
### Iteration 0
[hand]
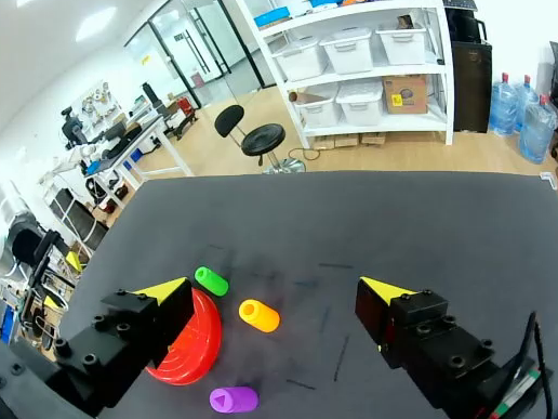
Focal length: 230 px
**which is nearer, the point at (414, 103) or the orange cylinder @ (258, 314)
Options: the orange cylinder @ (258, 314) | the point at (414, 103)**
the orange cylinder @ (258, 314)


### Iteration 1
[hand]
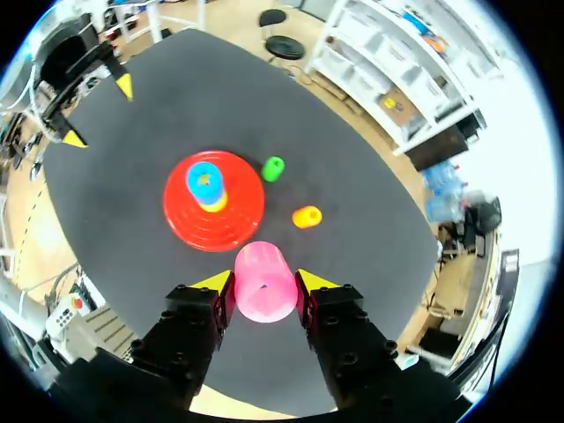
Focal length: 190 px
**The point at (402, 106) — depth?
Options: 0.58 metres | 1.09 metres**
1.09 metres

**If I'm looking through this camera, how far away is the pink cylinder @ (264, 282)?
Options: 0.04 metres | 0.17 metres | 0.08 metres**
0.08 metres

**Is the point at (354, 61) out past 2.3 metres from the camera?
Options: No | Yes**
No


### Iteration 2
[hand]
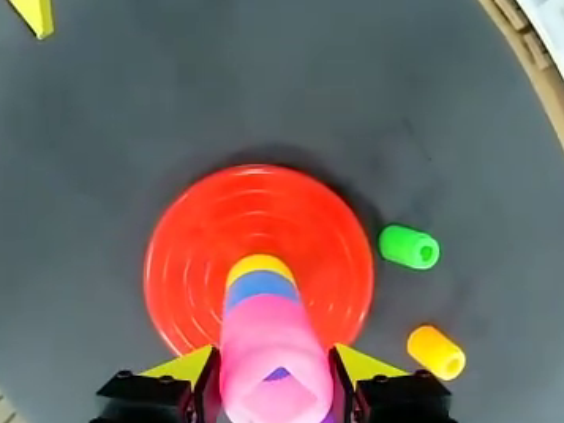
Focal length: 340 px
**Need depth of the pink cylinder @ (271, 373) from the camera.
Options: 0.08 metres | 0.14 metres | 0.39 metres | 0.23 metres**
0.08 metres

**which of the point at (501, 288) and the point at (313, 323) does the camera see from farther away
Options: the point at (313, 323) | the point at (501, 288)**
the point at (501, 288)

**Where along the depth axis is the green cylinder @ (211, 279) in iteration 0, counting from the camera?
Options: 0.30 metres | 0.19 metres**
0.30 metres

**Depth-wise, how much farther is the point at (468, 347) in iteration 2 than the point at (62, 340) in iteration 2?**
0.04 metres

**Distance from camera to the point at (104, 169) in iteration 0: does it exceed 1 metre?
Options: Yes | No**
Yes

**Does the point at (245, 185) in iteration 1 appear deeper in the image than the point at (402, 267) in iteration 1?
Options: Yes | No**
No

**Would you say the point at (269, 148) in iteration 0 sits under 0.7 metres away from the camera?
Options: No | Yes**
No

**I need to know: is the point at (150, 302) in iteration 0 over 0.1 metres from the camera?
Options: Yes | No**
No

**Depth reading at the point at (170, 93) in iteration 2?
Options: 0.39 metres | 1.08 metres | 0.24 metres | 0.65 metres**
0.24 metres

